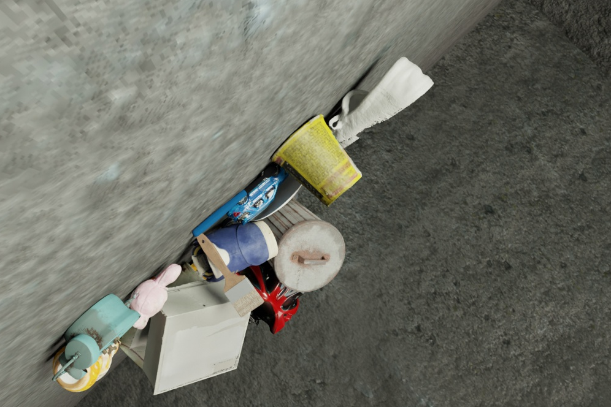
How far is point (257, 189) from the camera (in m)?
0.863
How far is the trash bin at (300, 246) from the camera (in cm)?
102.1
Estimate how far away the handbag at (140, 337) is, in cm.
108.3
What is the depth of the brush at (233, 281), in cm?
84.2
